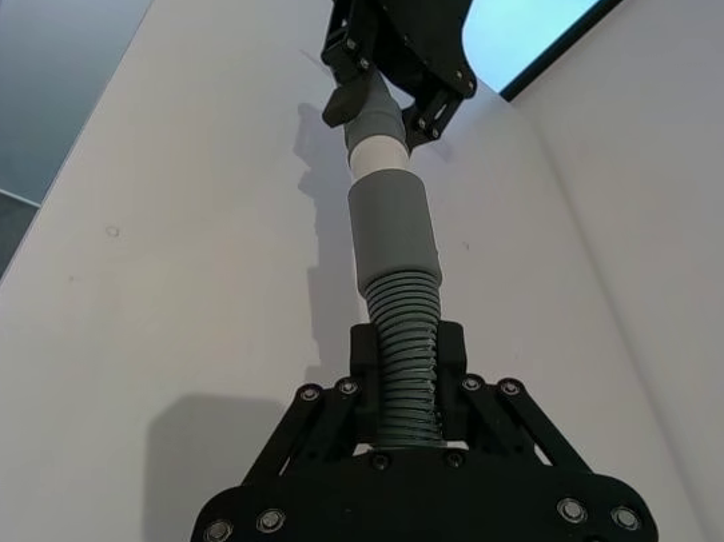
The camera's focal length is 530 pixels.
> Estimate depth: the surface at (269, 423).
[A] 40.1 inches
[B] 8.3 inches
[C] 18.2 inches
[B] 8.3 inches
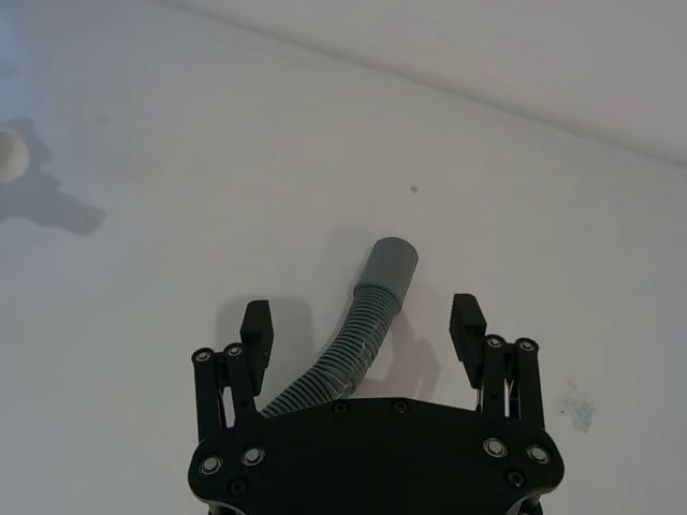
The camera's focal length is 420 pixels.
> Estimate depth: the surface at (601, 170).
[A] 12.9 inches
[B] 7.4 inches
[A] 12.9 inches
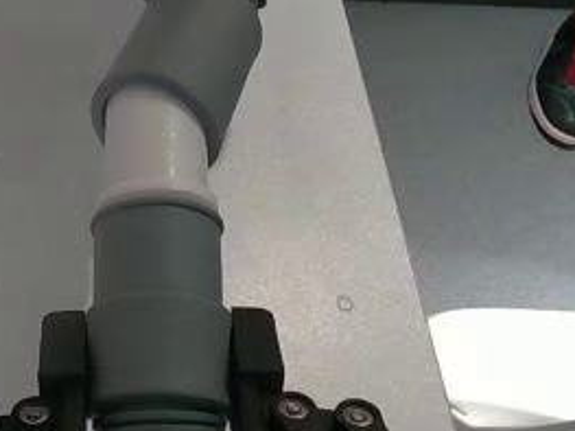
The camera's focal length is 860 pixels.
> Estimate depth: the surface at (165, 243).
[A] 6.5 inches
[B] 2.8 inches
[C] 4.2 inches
[A] 6.5 inches
